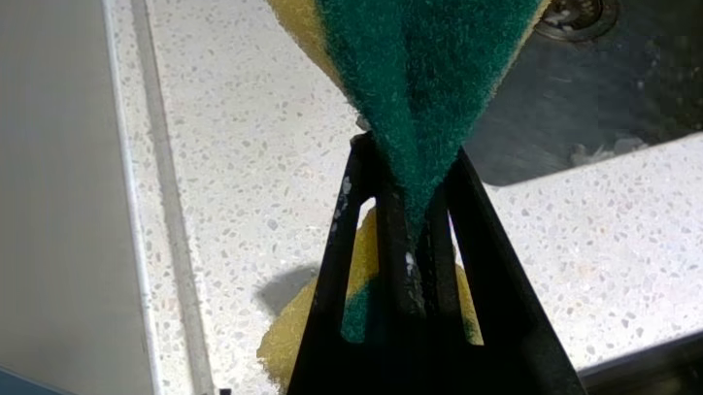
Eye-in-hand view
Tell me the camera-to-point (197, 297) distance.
11.1 inches.

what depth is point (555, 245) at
11.7 inches.

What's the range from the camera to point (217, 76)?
13.3 inches.

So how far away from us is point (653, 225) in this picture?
11.9 inches.

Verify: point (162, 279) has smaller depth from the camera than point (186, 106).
Yes.

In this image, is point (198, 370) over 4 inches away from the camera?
Yes.

